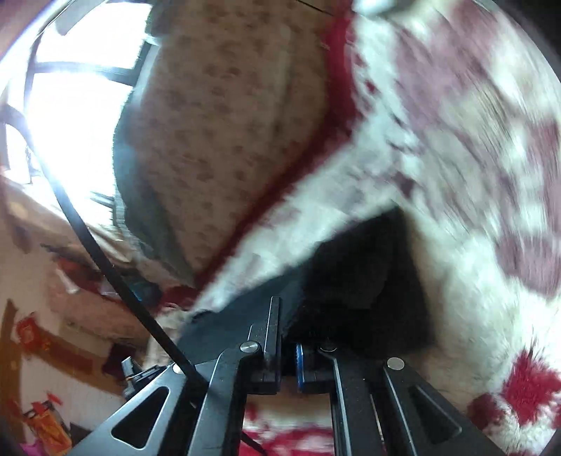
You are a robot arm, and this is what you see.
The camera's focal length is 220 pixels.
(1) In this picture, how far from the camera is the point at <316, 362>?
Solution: 8.0 cm.
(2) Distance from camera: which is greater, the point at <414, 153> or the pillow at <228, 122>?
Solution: The pillow at <228, 122>.
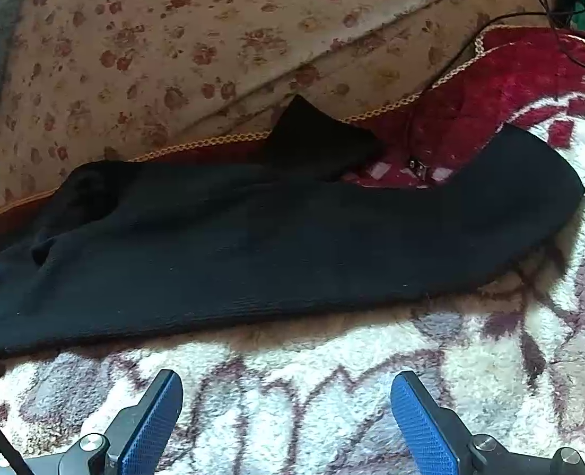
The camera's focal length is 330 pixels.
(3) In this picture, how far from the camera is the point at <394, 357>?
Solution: 13.9 cm.
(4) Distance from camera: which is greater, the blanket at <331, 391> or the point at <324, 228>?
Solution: The point at <324, 228>.
